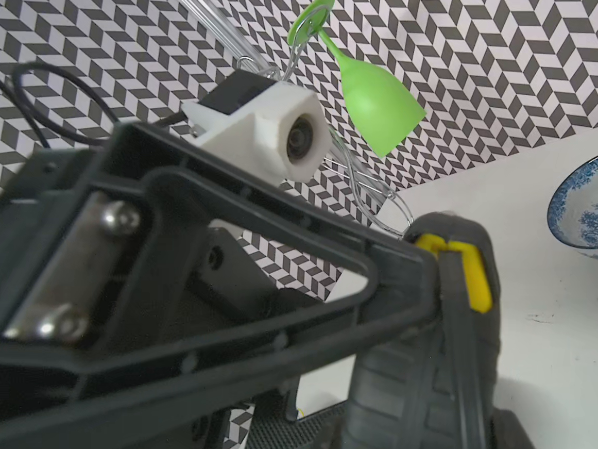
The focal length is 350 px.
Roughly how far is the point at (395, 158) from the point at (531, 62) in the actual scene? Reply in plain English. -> Estimated: 32.1 cm.
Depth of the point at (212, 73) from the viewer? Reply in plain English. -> Maybe 71.2 cm.
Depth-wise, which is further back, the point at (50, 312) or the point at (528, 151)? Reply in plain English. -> The point at (528, 151).
